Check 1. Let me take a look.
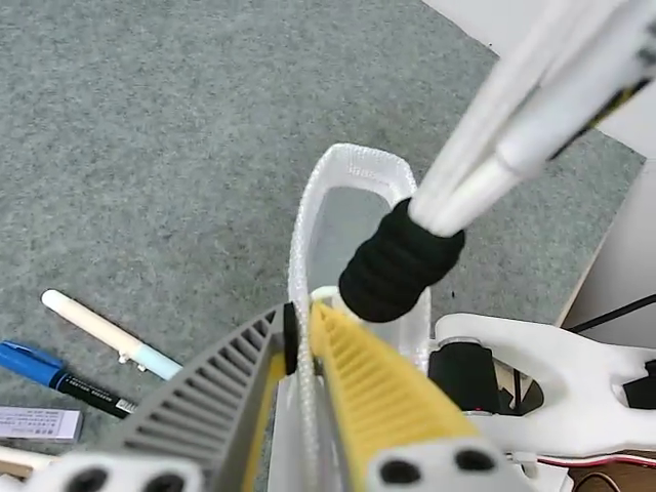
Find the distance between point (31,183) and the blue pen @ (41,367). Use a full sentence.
The segment joining point (31,183) and the blue pen @ (41,367) has a length of 13.2 centimeters.
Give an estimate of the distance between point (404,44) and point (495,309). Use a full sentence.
The vector from point (404,44) to point (495,309) has a length of 29.9 centimeters.
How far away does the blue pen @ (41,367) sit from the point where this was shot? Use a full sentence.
The image puts the blue pen @ (41,367) at a depth of 26.7 centimeters.
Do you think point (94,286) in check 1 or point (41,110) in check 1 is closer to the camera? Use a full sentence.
Of the two, point (94,286) in check 1 and point (41,110) in check 1, the one nearest the camera is point (94,286) in check 1.
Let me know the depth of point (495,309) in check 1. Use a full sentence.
Point (495,309) in check 1 has a depth from the camera of 37.6 centimeters.
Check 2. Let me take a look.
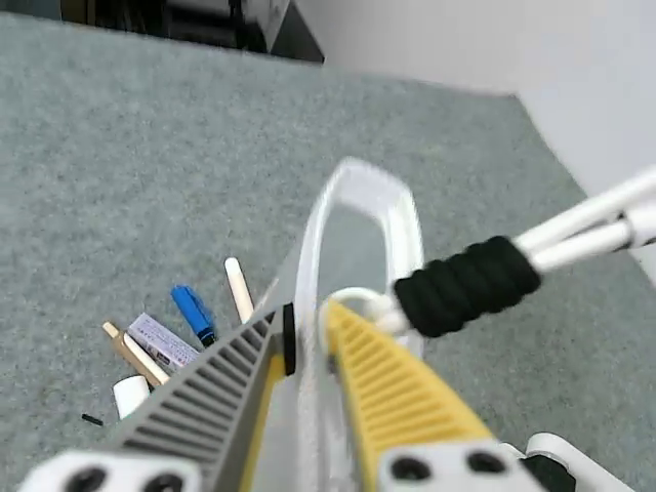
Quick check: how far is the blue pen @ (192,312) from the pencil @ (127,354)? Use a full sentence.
The estimated distance from the pencil @ (127,354) to the blue pen @ (192,312) is 5.0 centimeters.
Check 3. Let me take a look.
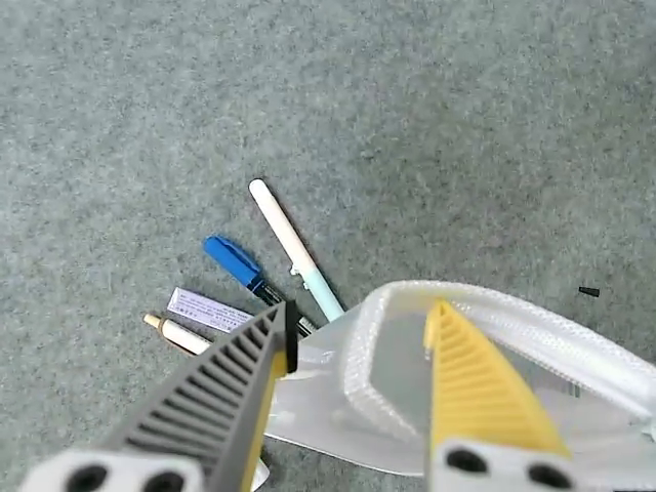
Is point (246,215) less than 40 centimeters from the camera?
Yes.
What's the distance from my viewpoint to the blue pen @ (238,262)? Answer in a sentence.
The distance from the camera to the blue pen @ (238,262) comes out to 29.6 centimeters.
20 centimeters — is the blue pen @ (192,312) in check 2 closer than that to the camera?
No.
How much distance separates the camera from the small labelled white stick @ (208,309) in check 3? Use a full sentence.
The distance from the camera to the small labelled white stick @ (208,309) in check 3 is 28.6 centimeters.
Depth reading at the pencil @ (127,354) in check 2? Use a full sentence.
The camera sees the pencil @ (127,354) in check 2 at a depth of 31.1 centimeters.
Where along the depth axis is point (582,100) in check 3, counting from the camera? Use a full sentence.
Along the camera's viewing axis, point (582,100) in check 3 is 32.6 centimeters out.
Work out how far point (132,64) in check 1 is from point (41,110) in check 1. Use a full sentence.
The vector from point (132,64) in check 1 to point (41,110) in check 1 has a length of 8.5 centimeters.
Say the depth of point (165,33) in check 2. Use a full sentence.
The camera is separated from point (165,33) in check 2 by 157.3 centimeters.
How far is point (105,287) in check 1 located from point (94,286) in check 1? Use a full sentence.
The distance from point (105,287) in check 1 to point (94,286) in check 1 is 0.6 centimeters.
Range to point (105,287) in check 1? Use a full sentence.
From the look of it, point (105,287) in check 1 is 30.6 centimeters from the camera.
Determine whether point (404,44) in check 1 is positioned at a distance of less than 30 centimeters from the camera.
No.
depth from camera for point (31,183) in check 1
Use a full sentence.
The distance from the camera to point (31,183) in check 1 is 32.5 centimeters.
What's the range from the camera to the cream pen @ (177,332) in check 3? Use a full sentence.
From the lens, the cream pen @ (177,332) in check 3 is about 29.4 centimeters away.
